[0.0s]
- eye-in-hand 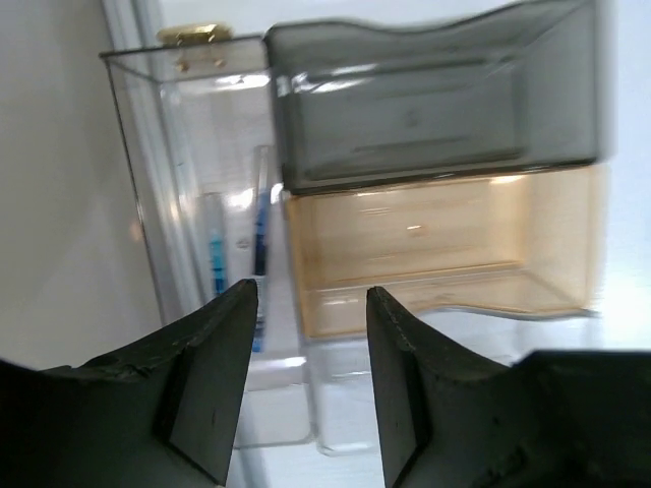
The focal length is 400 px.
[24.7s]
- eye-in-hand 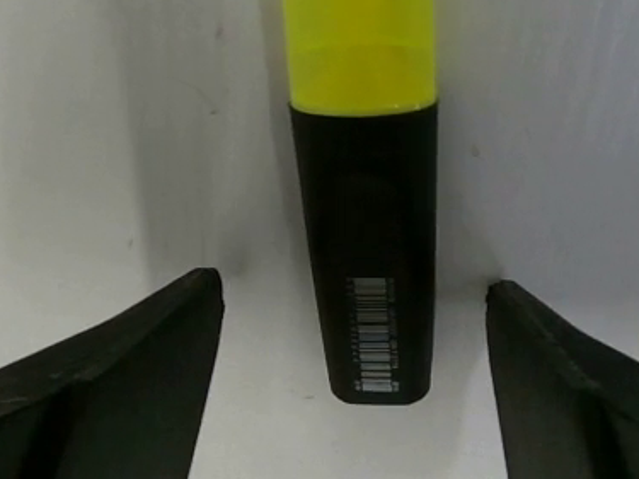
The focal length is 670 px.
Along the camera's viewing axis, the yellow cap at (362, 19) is 10.7 cm out.
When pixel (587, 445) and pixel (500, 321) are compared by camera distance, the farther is pixel (500, 321).
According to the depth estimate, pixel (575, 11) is 11.5 cm from the camera.
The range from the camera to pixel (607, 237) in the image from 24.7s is 13.6 cm.
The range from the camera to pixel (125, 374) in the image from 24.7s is 9.9 cm.
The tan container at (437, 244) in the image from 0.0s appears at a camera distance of 27.4 cm.
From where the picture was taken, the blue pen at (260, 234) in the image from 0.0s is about 27.0 cm away.
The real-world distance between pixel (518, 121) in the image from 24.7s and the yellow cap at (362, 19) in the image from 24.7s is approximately 4.0 cm.
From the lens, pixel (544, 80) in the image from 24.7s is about 12.2 cm away.
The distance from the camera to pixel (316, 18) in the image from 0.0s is 24.1 cm.
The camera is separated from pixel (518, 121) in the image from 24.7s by 12.7 cm.
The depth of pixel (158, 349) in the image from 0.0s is 8.4 cm.
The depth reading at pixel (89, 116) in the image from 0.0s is 25.1 cm.
